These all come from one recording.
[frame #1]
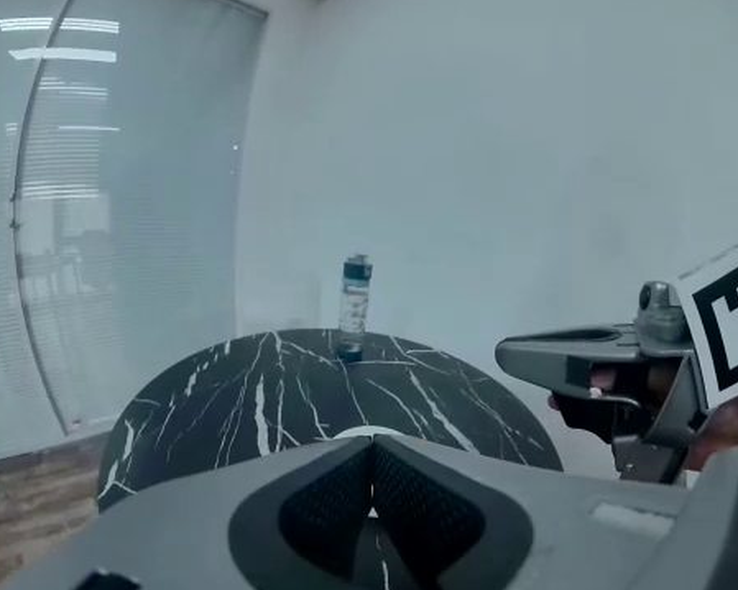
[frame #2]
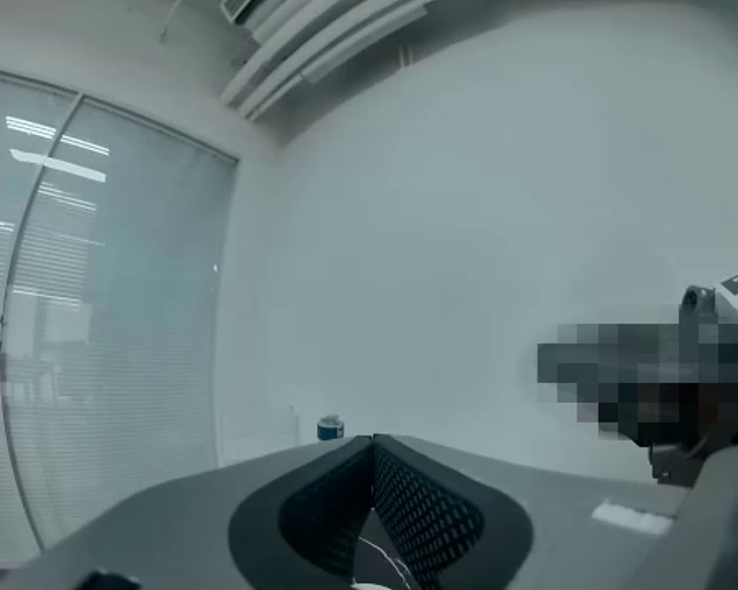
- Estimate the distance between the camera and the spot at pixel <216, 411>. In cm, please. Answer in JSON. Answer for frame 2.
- {"value_cm": 119.3}
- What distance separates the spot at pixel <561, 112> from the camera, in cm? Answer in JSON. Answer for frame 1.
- {"value_cm": 49.5}
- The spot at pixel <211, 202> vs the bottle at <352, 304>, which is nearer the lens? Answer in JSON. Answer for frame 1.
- {"value": "bottle at <352, 304>"}
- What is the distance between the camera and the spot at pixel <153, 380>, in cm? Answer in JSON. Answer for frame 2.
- {"value_cm": 98.9}
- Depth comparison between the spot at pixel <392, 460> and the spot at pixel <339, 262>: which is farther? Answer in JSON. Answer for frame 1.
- {"value": "spot at pixel <339, 262>"}
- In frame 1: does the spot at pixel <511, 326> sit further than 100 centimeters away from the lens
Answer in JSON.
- {"value": false}
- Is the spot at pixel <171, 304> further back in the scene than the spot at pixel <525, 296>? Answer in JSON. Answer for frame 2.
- {"value": true}
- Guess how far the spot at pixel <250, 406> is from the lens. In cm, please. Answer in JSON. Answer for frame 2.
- {"value_cm": 134.0}
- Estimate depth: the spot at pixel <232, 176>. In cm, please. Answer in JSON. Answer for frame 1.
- {"value_cm": 119.6}
